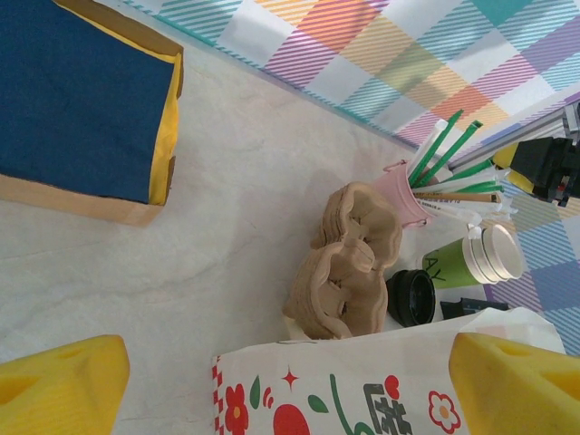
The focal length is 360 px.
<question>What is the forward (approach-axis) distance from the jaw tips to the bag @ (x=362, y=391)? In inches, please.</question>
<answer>2.8</answer>
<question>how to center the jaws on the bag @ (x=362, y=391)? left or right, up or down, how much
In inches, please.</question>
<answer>right by 1.7, down by 4.1</answer>
